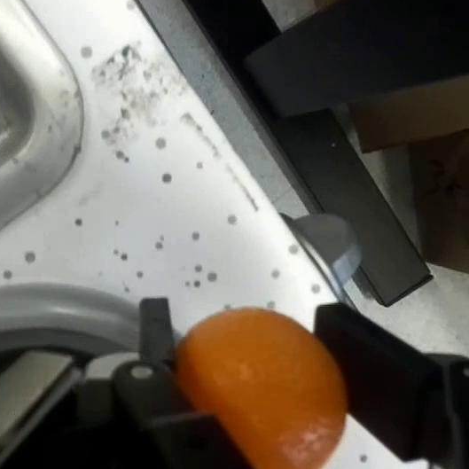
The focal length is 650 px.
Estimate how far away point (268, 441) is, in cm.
12.8
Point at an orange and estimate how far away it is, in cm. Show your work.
Location: (259, 375)
Edges: (205, 319), (331, 453)
Span in the image = √((331 − 205)² + (453 − 319)²) = 184 px
Real span ≈ 3.8 cm
Distance from the camera = focal length × real span / span in the image = 650 × 3.8 / 184 = 13.4 cm
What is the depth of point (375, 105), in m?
0.729
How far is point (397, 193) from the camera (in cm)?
80.3
